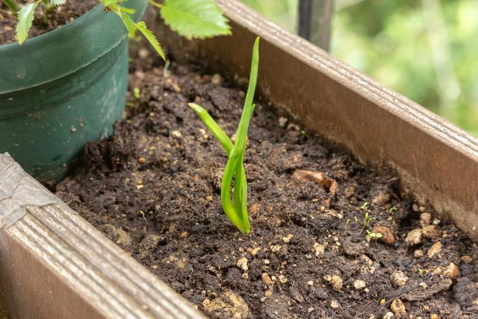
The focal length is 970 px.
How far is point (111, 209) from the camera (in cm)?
76.8
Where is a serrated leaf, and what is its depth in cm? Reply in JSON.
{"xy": [150, 38], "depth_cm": 63.5}
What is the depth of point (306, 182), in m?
0.784
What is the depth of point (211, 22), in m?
0.639
